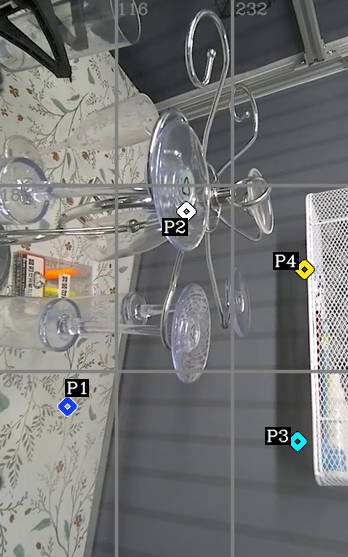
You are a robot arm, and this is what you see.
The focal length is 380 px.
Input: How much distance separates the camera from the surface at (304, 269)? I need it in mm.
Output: 648 millimeters
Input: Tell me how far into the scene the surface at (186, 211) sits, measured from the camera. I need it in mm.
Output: 218 millimeters
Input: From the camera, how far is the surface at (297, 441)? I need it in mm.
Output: 537 millimeters
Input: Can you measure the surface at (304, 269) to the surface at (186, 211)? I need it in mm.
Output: 479 millimeters
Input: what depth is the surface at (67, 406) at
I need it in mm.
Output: 586 millimeters
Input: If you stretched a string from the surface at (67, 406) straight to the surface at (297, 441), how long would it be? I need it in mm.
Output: 329 millimeters
